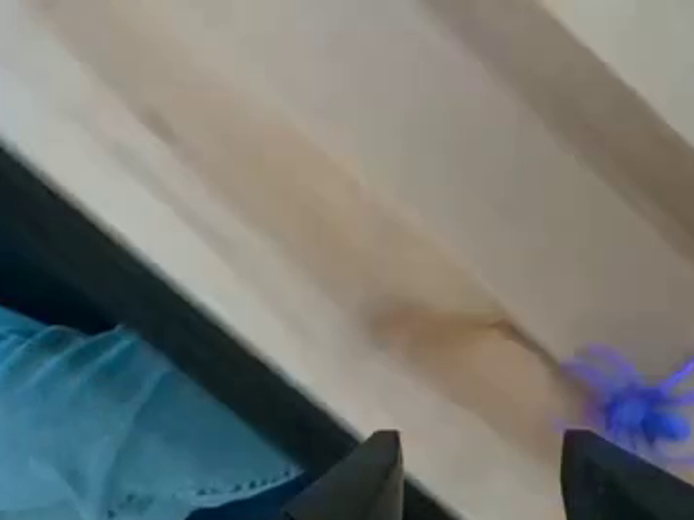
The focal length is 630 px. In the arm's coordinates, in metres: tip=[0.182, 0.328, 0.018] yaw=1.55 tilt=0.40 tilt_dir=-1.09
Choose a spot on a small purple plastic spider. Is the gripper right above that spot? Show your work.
Small purple plastic spider: pixel (633, 414)
Spot straight below the gripper: (524, 376)
Gap right in the picture ≈ 0.022 m
Gap up in the picture ≈ -0.005 m
Picture right, in the arm's axes = (cos(yaw), sin(yaw)) = (cos(1.55), sin(1.55)) = (0.021, 1.000)
Picture up, in the arm's axes = (-sin(yaw), cos(yaw)) = (-1.000, 0.021)
Move = gap right × picture right + gap up × picture up = 0.022 × (0.021, 1.000) + (-0.005) × (-1.000, 0.021) = (0.005, 0.022) m
Target = tip + move = (0.182, 0.328) + (0.005, 0.022) = (0.187, 0.350) m
Length of the move = √(0.005² + 0.022²) = 0.023 m
Lined up (within 0.02 m)? 0.023 ≥ 0.02, so no
